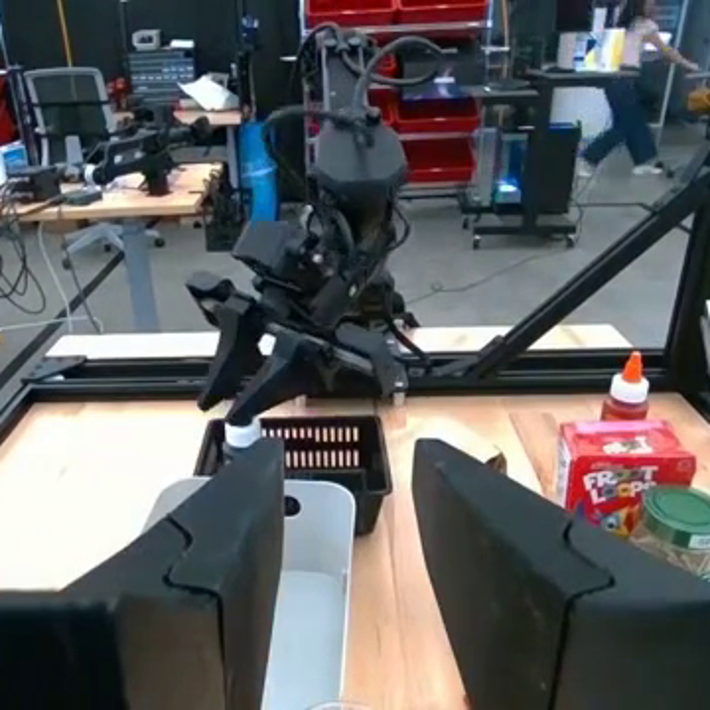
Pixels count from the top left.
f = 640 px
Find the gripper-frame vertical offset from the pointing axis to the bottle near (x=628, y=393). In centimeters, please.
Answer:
down 13.2 cm
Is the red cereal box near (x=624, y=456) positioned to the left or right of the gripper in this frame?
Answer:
right
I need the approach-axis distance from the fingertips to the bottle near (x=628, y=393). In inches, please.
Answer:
13.7 in
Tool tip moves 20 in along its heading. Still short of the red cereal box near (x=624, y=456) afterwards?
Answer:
no
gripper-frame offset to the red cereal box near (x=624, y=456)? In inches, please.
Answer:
right 7.1 in, then down 4.8 in, then forward 9.1 in
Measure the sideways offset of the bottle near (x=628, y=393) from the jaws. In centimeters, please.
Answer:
right 24.2 cm
